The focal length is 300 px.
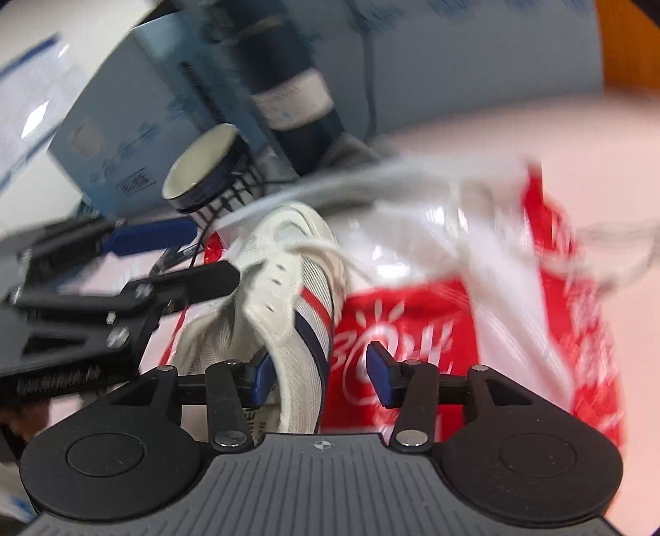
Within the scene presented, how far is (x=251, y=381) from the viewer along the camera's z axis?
0.09 metres

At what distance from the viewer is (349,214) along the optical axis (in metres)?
0.25

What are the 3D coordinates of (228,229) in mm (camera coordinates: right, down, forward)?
(-90, -46, 293)

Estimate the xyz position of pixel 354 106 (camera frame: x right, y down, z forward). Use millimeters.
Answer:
(40, -192, 311)

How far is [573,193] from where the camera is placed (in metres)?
0.18

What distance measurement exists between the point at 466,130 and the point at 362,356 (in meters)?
0.27

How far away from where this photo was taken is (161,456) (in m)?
0.04

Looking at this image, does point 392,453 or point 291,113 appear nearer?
point 392,453

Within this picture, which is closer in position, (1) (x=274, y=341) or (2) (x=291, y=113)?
(1) (x=274, y=341)

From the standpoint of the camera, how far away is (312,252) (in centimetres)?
18.1

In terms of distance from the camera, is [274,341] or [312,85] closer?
[274,341]

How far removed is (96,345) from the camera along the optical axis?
0.08 m

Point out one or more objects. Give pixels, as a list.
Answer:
- loose white lace (326, 252)

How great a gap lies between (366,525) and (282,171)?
0.31 metres

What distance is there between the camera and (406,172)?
8.32 inches

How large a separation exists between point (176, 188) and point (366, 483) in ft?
1.22

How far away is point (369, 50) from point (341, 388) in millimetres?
314

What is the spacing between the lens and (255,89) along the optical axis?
0.764 feet
